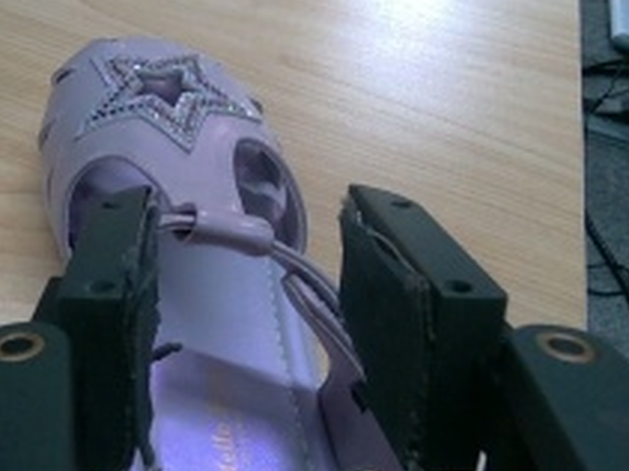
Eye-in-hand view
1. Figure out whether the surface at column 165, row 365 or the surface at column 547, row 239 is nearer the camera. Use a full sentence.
Between the surface at column 547, row 239 and the surface at column 165, row 365, the one closer to the camera is the surface at column 165, row 365.
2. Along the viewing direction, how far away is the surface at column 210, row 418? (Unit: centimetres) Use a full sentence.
In camera coordinates, the surface at column 210, row 418 has a depth of 15.0cm.
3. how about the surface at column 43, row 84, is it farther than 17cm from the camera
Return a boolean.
True
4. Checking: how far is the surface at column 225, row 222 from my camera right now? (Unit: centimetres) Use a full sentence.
The z-distance from the camera to the surface at column 225, row 222 is 11.3cm.
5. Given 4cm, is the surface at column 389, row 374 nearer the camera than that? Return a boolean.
False
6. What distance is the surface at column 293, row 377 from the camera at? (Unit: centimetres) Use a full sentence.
The surface at column 293, row 377 lies at roughly 16.1cm from the camera.
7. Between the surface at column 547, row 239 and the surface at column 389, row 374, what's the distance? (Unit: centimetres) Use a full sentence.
The direct distance between the surface at column 547, row 239 and the surface at column 389, row 374 works out to 15.7cm.
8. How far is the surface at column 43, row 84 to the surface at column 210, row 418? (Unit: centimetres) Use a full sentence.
Going straight from the surface at column 43, row 84 to the surface at column 210, row 418 covers 14.5cm.
